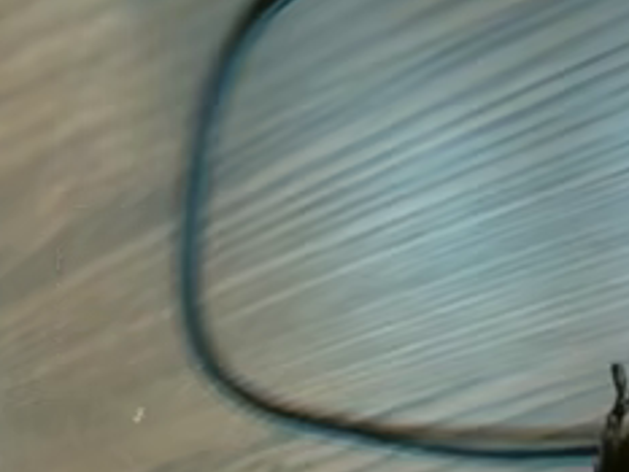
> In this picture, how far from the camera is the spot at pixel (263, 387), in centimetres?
25.0
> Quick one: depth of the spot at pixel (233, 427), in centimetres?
26.4
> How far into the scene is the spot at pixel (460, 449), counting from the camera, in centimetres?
25.8
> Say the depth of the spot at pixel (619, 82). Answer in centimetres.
17.9
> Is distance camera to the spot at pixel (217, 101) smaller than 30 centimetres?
yep
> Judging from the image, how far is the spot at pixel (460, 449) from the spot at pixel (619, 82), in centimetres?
12.1
